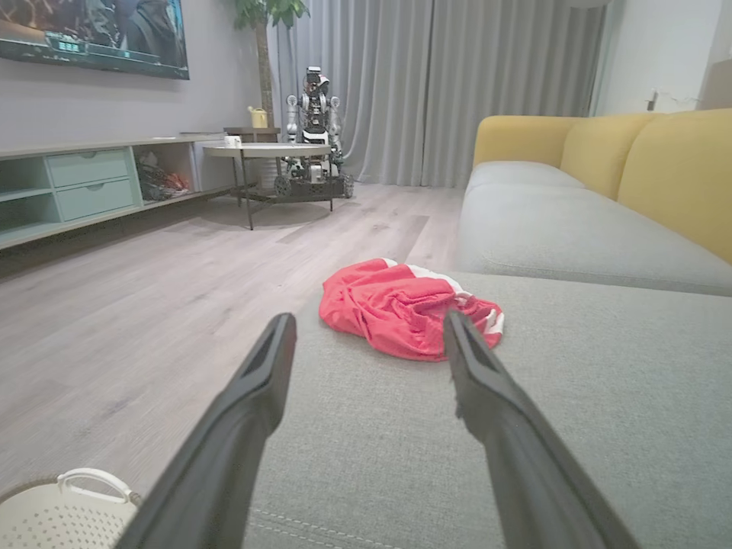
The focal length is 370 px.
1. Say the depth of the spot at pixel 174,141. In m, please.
Approx. 2.347 meters.
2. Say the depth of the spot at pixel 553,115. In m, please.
Approx. 3.546 meters.
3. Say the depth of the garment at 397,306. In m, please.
Approx. 0.438 meters.
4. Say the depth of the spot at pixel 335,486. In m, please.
Approx. 0.266 meters.
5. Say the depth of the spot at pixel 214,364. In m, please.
Approx. 1.019 meters.
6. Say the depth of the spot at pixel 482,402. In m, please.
Approx. 0.078 meters.
